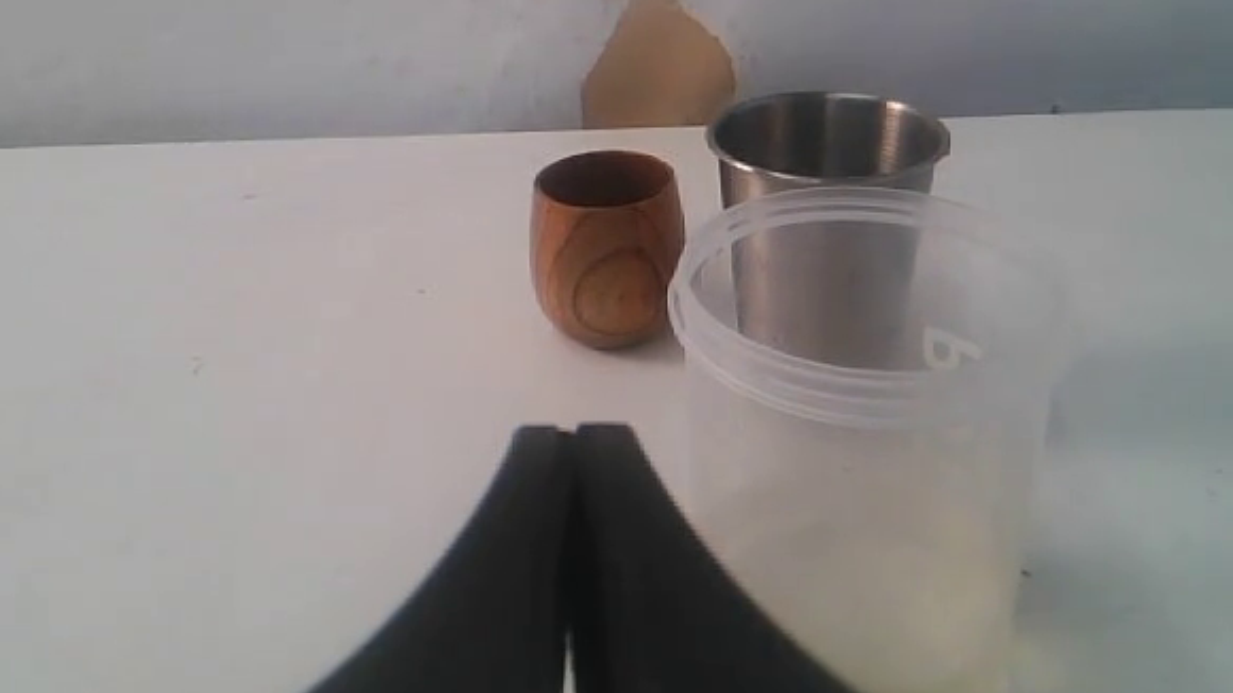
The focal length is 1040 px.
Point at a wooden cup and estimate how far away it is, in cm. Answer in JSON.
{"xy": [609, 230], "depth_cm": 44.4}
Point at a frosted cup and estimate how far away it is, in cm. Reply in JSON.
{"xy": [859, 494], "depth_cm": 22.9}
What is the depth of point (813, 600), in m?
0.248
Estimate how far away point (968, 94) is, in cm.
74.9
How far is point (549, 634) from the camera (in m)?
0.076
